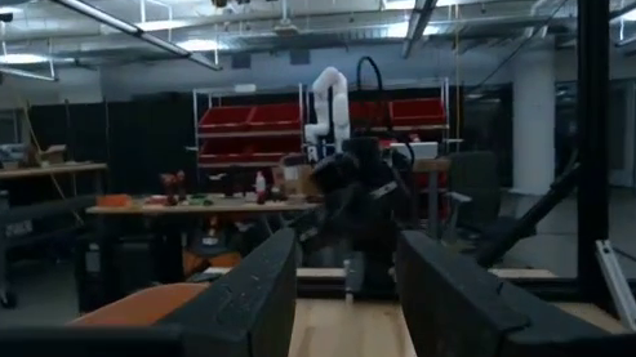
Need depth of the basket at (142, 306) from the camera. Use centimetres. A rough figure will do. 47 cm
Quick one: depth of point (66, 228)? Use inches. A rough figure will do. 149 in
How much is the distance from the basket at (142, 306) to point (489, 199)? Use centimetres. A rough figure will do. 364 cm
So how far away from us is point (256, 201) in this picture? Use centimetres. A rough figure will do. 323 cm
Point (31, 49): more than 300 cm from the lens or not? yes
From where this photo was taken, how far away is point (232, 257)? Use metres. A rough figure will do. 2.94 m
